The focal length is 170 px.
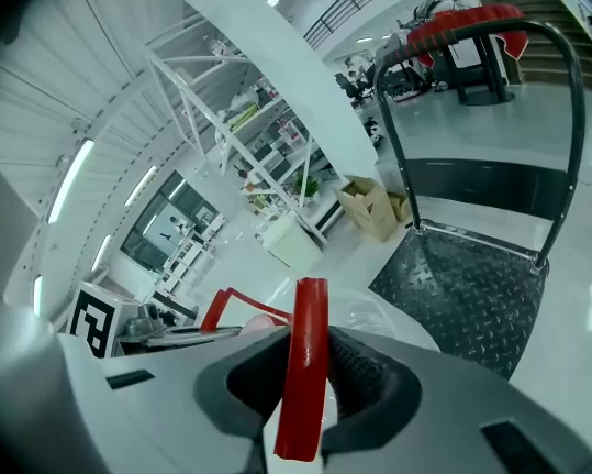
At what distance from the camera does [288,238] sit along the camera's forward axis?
1107mm

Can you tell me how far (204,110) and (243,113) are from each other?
8.85 inches

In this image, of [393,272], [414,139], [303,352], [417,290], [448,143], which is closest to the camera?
[303,352]

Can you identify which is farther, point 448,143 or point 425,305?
point 448,143

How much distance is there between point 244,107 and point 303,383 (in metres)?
1.34

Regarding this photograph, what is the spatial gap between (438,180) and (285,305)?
46.17 inches

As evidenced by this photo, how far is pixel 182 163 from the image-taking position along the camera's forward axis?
4.50 m

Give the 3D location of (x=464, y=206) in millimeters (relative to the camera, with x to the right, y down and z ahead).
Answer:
(934, -191, 663)

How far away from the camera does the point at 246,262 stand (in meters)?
2.23

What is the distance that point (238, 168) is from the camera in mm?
5245

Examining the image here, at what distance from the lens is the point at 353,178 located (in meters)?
1.03

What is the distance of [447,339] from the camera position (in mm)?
328

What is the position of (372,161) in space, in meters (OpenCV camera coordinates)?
(0.530, -0.543, 1.045)

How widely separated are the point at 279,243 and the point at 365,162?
0.81 meters

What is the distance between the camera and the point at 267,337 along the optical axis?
0.09 m

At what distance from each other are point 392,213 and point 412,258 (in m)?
0.38

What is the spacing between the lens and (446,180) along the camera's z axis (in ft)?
1.20

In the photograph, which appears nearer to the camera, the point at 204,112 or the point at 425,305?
the point at 425,305

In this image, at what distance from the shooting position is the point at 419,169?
0.43 metres

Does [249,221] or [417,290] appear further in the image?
[249,221]

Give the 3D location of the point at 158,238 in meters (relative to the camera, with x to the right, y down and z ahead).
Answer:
(-4.619, -0.023, 4.815)

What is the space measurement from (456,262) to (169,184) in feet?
20.96

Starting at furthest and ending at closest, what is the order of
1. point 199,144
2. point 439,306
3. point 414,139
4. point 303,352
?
point 199,144 → point 414,139 → point 439,306 → point 303,352
